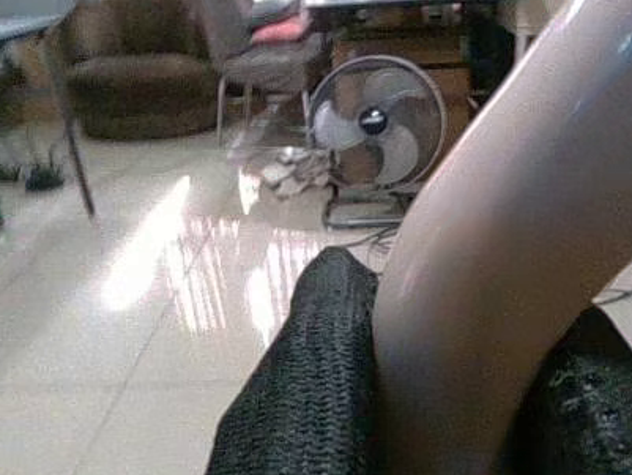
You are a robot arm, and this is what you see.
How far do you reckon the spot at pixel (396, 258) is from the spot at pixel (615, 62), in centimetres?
Around 3 centimetres, point to point.
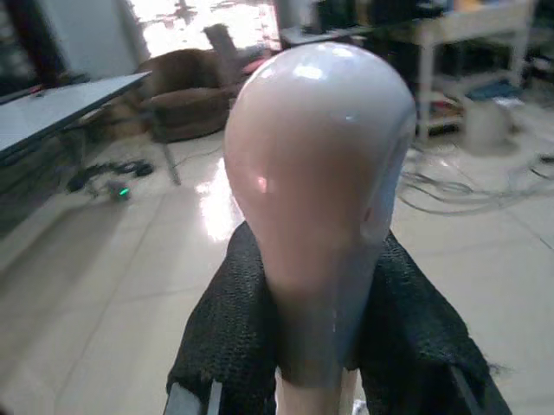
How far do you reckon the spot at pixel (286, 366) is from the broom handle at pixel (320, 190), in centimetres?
Around 4 centimetres, point to point.
